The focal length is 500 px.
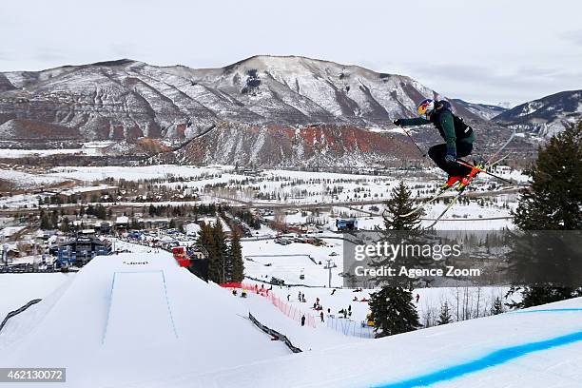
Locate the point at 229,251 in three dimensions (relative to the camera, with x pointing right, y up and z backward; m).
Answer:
(-4.71, -4.42, -38.28)

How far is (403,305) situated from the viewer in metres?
18.8

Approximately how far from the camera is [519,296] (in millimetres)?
26641

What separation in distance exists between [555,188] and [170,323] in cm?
1201

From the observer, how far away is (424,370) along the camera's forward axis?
4695 mm

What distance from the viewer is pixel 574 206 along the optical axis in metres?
13.8

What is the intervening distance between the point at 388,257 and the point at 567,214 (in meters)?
7.12

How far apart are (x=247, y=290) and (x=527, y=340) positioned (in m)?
22.2

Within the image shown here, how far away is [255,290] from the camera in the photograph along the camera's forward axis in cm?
2864

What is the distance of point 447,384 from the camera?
4367 millimetres

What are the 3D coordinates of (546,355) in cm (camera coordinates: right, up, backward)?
(260, -164, -508)

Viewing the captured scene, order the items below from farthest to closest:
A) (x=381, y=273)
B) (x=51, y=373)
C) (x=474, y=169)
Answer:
(x=381, y=273) → (x=51, y=373) → (x=474, y=169)

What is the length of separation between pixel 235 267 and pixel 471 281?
17.0 m

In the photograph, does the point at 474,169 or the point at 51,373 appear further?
the point at 51,373

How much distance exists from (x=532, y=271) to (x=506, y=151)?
6088 mm

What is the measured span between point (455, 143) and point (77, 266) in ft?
148

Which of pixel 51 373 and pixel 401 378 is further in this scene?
pixel 51 373

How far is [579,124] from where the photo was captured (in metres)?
13.9

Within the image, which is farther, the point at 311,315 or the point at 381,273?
the point at 311,315

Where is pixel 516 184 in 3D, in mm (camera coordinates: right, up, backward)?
(4314, 173, -9523)

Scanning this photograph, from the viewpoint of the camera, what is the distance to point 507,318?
7.05m

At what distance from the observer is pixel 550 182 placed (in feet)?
45.2

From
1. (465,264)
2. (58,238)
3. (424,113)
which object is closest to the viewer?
(424,113)
